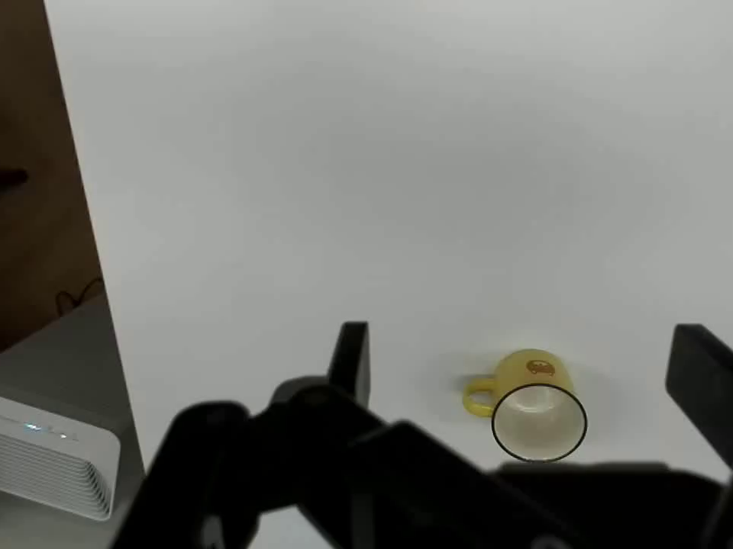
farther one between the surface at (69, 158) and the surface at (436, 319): the surface at (69, 158)
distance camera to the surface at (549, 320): 23.9 inches
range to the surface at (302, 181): 23.6 inches
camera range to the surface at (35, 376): 48.8 inches
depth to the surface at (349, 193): 23.4 inches
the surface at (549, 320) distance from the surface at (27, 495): 46.0 inches
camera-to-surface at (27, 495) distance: 48.4 inches
